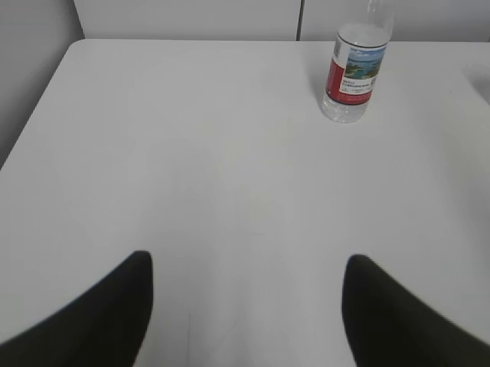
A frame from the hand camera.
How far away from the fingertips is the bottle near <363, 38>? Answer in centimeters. 42.5 centimetres
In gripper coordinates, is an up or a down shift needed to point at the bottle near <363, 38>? up
